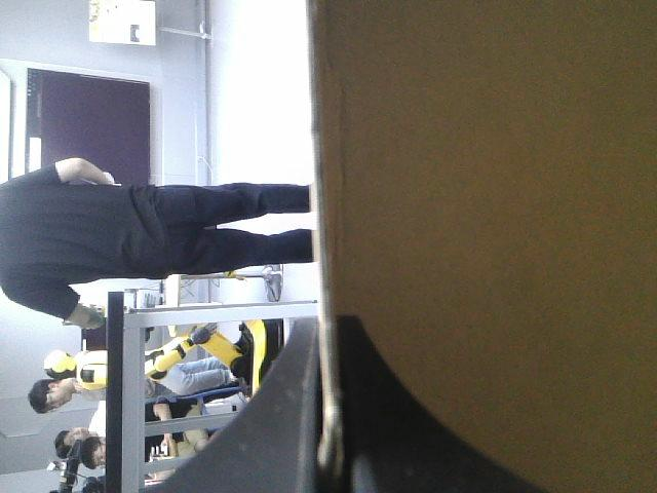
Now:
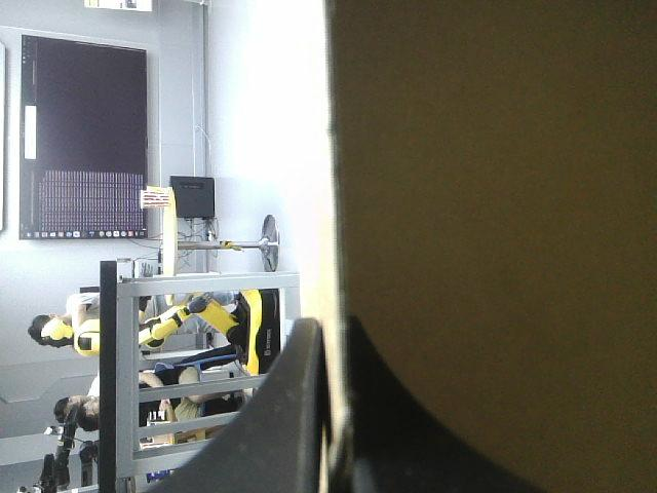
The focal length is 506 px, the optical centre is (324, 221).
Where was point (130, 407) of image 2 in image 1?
[136, 439]
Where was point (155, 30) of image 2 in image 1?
[158, 63]
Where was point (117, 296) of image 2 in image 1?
[124, 327]
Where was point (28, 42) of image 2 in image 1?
[33, 75]
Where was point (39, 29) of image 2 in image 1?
[44, 62]
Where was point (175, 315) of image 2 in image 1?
[178, 347]
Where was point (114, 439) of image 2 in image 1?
[120, 472]
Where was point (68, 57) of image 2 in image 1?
[73, 90]
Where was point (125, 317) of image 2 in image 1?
[132, 348]
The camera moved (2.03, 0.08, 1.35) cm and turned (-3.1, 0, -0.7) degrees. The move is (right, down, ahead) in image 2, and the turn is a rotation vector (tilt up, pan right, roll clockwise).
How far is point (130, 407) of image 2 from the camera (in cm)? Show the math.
In image 1: (136, 439)
Lens distortion: small
With the camera's turn undone = (136, 439) rotated by (3.1, 0, 0.7) degrees = (138, 405)
Shift in x = 138 - 130 = 8 px, too small to triangulate
Depth ~ 181.9 cm
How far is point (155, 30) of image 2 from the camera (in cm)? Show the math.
In image 1: (158, 63)
Lens distortion: small
With the camera's turn undone = (158, 63) rotated by (3.1, 0, 0.7) degrees = (157, 30)
Shift in x = 157 - 155 = 2 px, too small to triangulate
Depth ~ 625.0 cm
